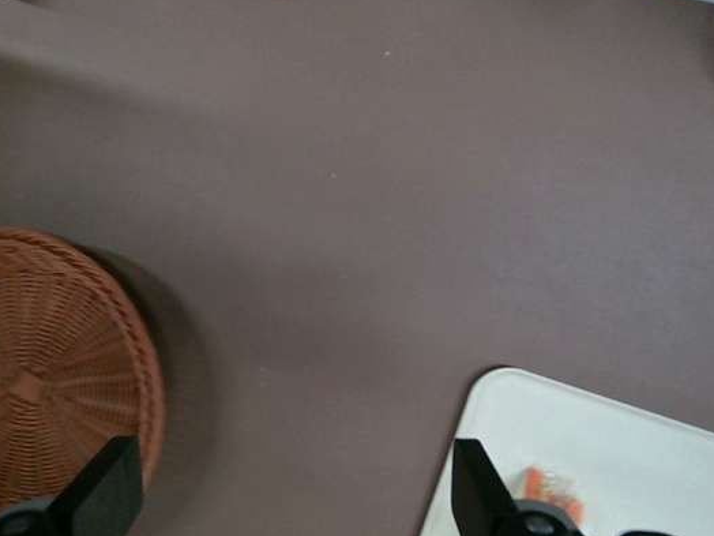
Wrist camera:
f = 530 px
(1) how far away is point (38,173) from the camera in this shot
Tell me briefly.
Solution: Point (38,173) sits about 48.6 cm away.
(2) how far is point (38,173) from point (447,268) in real life
Tell me briefly.
Solution: My estimate is 38.9 cm.
(3) From this vantage point, how far off is point (64,207)? Tell me briefly.
Solution: Estimated at 48.5 cm.
